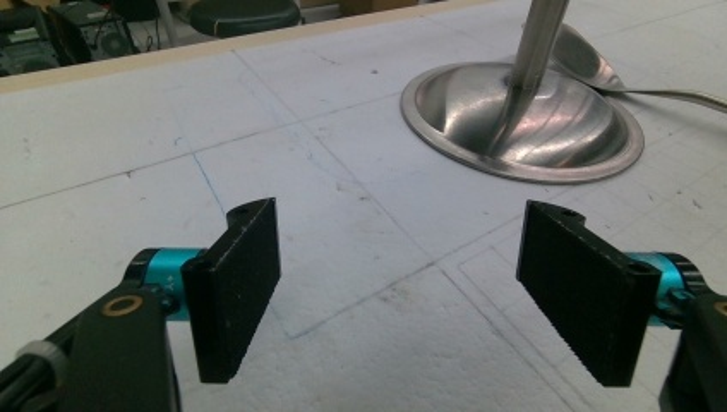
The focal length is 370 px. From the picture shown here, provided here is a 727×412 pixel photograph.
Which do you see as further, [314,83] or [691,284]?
[314,83]

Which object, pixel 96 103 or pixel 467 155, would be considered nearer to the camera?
pixel 467 155

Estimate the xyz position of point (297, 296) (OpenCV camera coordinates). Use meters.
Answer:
(-0.025, 0.034, 0.140)

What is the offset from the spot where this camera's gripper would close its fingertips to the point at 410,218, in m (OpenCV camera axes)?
(0.012, -0.002, 0.058)

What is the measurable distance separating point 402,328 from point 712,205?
0.174 m

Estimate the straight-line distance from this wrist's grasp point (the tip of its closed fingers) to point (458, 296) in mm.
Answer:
47

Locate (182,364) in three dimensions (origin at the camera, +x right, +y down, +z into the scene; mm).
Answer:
(-48, 42, 99)

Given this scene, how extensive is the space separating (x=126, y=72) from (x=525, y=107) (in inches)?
11.14

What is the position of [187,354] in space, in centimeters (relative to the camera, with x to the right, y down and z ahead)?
(-4.9, 4.1, 10.2)

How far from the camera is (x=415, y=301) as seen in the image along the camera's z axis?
5.49 inches

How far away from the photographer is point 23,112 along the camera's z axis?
230 millimetres

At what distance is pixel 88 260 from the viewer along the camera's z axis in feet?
0.490

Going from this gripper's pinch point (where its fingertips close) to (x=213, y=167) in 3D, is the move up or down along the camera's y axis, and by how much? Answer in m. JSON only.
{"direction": "up", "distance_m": 0.028}

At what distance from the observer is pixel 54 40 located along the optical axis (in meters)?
1.106

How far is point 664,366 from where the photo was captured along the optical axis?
12.3 cm

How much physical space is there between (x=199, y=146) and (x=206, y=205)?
0.050m

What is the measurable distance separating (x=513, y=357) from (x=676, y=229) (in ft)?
0.369

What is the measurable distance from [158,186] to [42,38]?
1256mm

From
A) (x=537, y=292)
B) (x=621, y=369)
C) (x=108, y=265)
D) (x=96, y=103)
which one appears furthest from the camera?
(x=96, y=103)

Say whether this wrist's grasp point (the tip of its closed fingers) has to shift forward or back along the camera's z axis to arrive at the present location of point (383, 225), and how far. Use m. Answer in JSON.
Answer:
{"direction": "forward", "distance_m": 0.054}

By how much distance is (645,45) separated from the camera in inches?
13.72

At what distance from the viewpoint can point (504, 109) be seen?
228 mm

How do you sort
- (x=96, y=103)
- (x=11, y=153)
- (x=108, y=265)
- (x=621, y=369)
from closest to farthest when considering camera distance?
1. (x=621, y=369)
2. (x=108, y=265)
3. (x=11, y=153)
4. (x=96, y=103)

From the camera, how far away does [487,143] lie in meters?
0.207

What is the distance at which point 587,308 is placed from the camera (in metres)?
0.076

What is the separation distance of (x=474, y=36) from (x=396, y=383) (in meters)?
0.329

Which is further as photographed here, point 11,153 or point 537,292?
point 11,153
